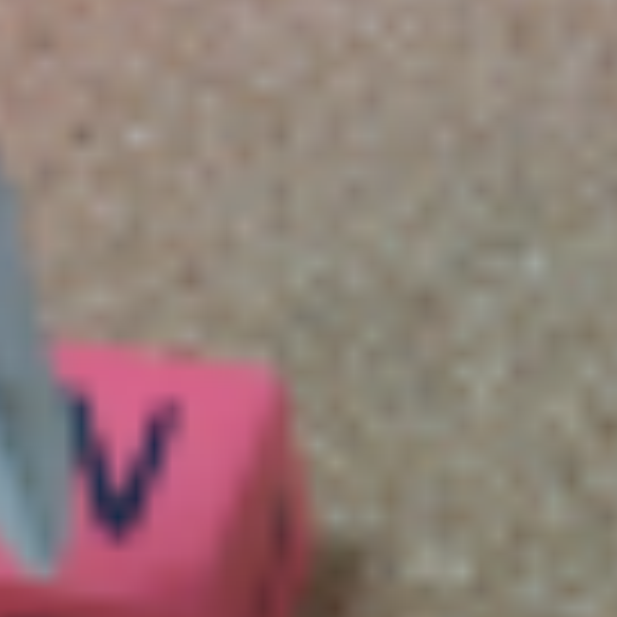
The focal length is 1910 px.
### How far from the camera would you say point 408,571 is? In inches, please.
About 9.8 in

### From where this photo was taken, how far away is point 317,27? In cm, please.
About 32.6 cm

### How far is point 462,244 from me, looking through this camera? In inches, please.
About 11.4 in

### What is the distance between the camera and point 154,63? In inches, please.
About 12.8 in

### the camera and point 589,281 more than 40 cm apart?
No

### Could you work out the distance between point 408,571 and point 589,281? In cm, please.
About 5.7 cm

